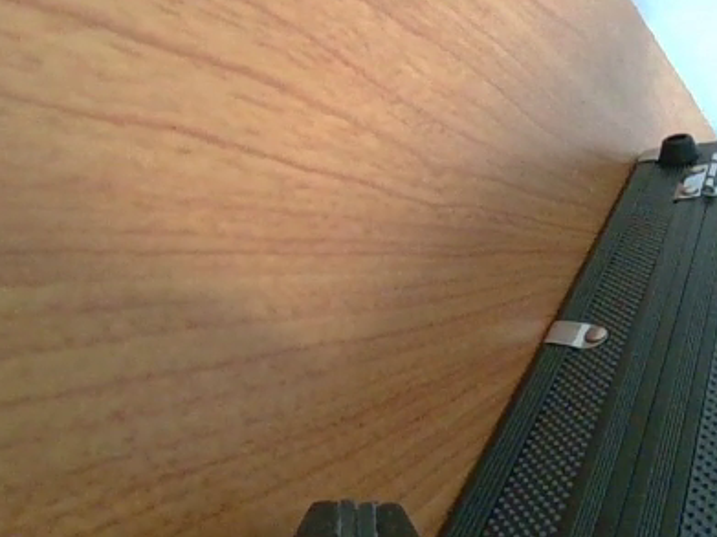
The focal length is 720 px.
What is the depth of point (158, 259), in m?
0.082
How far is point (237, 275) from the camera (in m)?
0.094
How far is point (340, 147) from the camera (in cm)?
11.4
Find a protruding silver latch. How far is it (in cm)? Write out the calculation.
Pixel: (573, 334)
Opposite edges: (548, 330), (606, 339)
Size in pixels = √((606 - 548)² + (339 - 330)²) = 59 px
Actual size ≈ 1.5 cm
Depth = focal length × actual size / size in pixels = 720 × 1.5 / 59 = 18.3 cm
